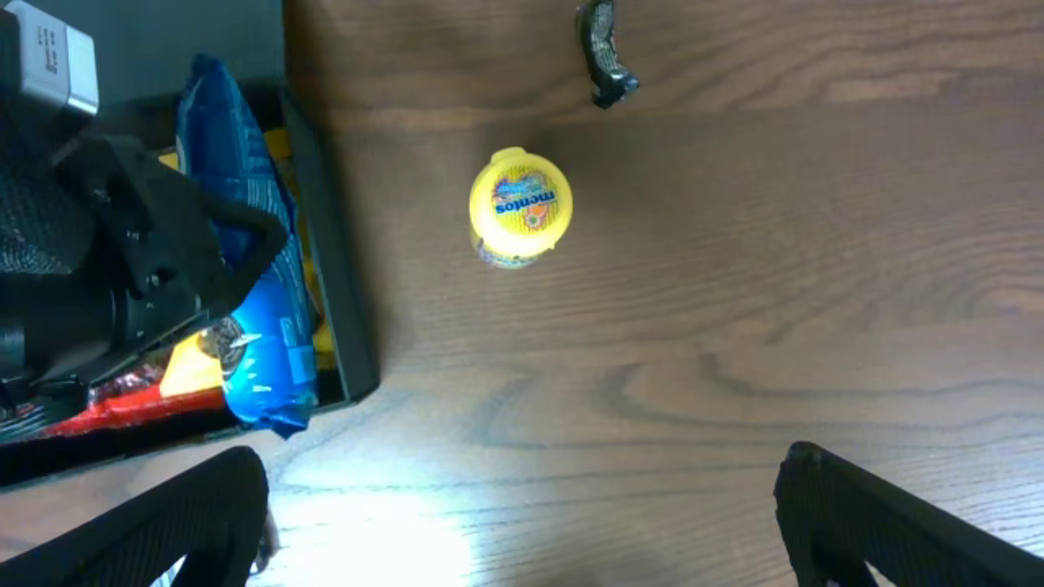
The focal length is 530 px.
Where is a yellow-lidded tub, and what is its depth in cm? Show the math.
Location: (519, 189)
Opposite edges: (470, 207), (571, 207)
Apparent size = 571 - 470 = 101 px
Actual size ≈ 5.5 cm
Depth = focal length · actual size / apparent size = 530 · 5.5 / 101 = 28.9 cm
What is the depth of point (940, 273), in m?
0.404
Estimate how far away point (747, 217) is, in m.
0.393
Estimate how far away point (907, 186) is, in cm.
40.8
